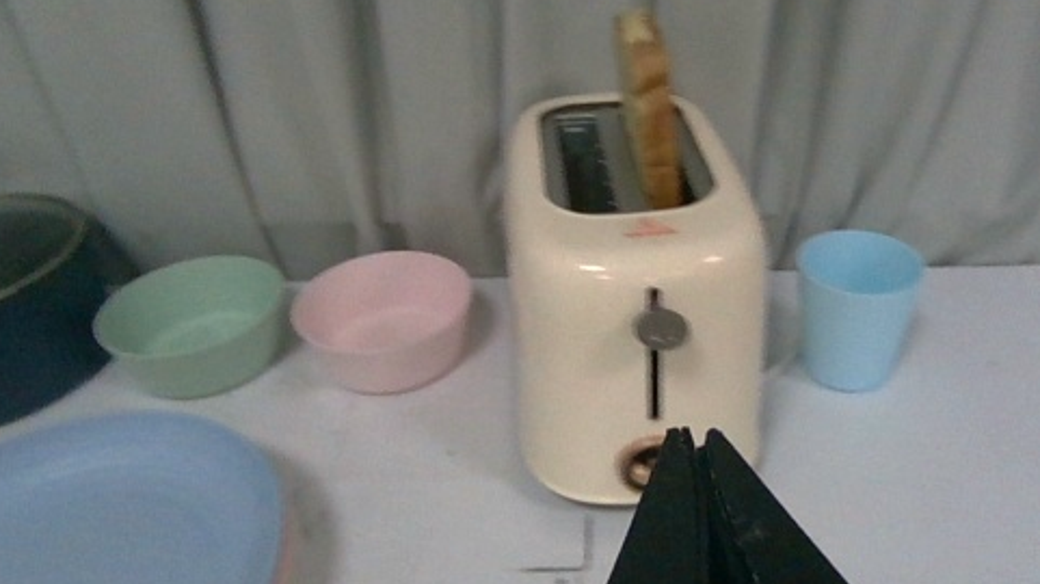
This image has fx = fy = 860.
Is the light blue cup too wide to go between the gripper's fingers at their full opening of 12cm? No
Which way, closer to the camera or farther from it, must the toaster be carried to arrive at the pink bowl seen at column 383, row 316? farther
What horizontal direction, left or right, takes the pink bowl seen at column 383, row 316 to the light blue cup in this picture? right
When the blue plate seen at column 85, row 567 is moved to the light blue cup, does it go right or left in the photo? right
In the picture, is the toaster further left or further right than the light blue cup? left
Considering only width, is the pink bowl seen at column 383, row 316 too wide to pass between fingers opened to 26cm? No
